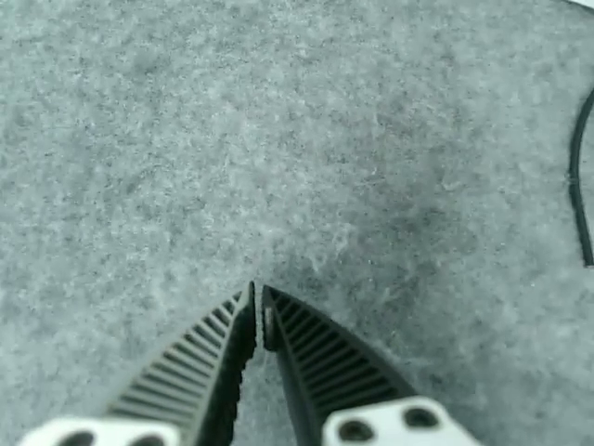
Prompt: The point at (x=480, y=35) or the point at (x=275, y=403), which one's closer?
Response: the point at (x=275, y=403)

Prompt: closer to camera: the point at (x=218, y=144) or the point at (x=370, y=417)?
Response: the point at (x=370, y=417)

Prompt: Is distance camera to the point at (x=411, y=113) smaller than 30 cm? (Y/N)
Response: Y

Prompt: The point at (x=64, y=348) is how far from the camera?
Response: 15.8 cm

